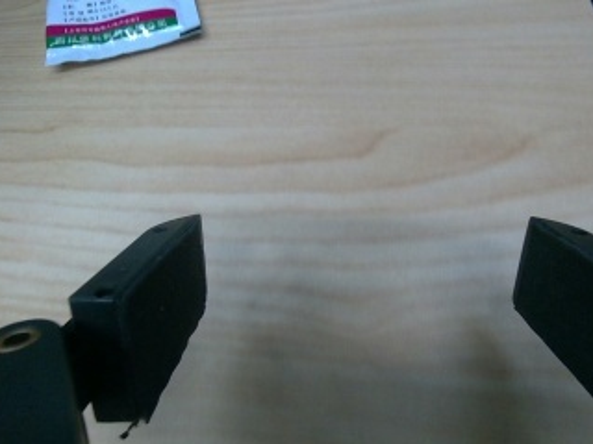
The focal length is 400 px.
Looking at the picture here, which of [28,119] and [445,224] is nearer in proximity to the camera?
[445,224]

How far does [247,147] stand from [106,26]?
0.104 m

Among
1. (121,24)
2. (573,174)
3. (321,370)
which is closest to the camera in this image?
(321,370)

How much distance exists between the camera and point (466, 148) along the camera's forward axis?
0.142 m

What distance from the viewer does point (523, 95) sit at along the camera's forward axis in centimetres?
15.2

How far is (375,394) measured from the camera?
0.108 metres

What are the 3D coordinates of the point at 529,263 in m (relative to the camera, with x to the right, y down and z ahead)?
(0.053, 0.009, 0.088)

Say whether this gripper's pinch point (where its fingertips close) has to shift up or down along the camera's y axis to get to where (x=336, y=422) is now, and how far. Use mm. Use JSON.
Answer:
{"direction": "down", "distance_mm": 47}

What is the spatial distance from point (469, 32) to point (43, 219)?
0.188m

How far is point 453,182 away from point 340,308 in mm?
59

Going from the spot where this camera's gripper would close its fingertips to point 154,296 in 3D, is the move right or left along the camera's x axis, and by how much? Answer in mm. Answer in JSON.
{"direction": "left", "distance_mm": 41}

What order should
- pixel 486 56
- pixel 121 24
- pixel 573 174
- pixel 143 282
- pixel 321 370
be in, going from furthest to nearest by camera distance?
pixel 121 24, pixel 486 56, pixel 573 174, pixel 321 370, pixel 143 282

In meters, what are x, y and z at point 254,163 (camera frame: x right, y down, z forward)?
(-0.015, -0.022, 0.150)

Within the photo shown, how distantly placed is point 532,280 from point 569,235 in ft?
0.043

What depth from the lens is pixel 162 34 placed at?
0.190 metres

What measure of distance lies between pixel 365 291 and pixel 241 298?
3.8cm

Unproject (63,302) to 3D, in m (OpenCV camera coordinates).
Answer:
(-0.073, 0.026, 0.132)

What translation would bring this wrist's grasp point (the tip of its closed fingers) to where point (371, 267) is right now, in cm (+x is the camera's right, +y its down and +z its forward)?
(0.8, 0.8, 1.3)

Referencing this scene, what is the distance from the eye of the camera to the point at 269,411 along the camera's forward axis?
0.358 feet

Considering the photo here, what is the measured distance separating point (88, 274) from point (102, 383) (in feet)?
0.247

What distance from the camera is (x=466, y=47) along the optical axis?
16.8 centimetres

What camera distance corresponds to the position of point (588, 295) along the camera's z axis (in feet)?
0.234

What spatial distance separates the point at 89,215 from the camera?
0.147 meters

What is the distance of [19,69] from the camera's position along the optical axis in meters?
0.194

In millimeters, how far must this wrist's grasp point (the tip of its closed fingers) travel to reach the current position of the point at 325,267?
18

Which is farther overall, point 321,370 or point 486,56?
point 486,56

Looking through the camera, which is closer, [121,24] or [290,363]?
[290,363]
